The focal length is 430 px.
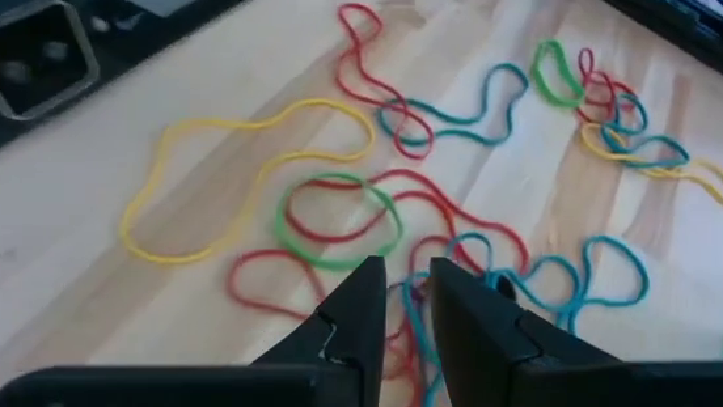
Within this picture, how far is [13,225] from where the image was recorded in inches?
6.89

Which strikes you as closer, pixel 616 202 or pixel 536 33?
pixel 616 202

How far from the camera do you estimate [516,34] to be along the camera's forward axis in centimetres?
34.5

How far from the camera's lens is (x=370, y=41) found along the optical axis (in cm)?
29.1

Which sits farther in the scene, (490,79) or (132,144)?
(490,79)

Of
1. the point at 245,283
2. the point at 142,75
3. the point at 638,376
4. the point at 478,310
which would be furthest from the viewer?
the point at 142,75

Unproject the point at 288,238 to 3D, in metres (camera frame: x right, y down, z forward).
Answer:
(-0.034, 0.017, 0.202)

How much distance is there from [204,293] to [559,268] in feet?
0.60

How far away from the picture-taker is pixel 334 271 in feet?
0.65

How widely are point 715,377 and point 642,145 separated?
338 mm

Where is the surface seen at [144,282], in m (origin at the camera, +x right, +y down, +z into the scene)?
(-0.089, 0.032, 0.176)

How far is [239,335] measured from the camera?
0.574 feet

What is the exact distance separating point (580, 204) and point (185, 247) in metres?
0.23

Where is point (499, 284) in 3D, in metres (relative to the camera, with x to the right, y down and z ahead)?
(0.067, 0.040, 0.206)

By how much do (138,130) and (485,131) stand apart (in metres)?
0.20

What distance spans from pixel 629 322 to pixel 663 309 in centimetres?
3.0

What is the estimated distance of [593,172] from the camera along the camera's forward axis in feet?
0.93

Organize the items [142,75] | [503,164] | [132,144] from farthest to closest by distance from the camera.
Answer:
[503,164] → [142,75] → [132,144]

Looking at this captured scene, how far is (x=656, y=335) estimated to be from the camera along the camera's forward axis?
0.23 meters

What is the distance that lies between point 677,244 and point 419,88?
19.7 cm

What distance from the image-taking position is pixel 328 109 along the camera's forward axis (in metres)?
0.25

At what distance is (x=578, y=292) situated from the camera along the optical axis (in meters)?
0.23
